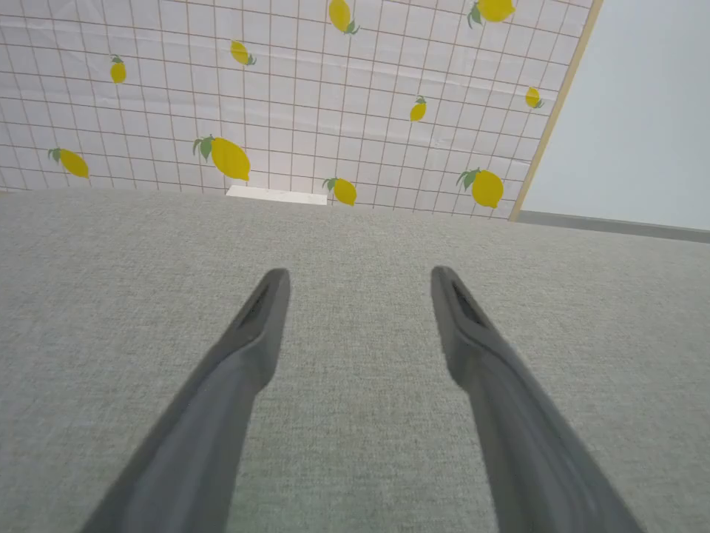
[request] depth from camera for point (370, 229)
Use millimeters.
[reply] 293 mm
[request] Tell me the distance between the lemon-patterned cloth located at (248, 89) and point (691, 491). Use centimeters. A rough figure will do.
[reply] 80 cm
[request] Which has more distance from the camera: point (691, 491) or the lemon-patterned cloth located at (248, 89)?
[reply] The lemon-patterned cloth located at (248, 89)
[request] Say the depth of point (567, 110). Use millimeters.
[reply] 942 mm
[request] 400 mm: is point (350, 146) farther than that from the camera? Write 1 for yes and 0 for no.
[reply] 1
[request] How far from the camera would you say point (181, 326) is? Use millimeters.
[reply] 187 mm
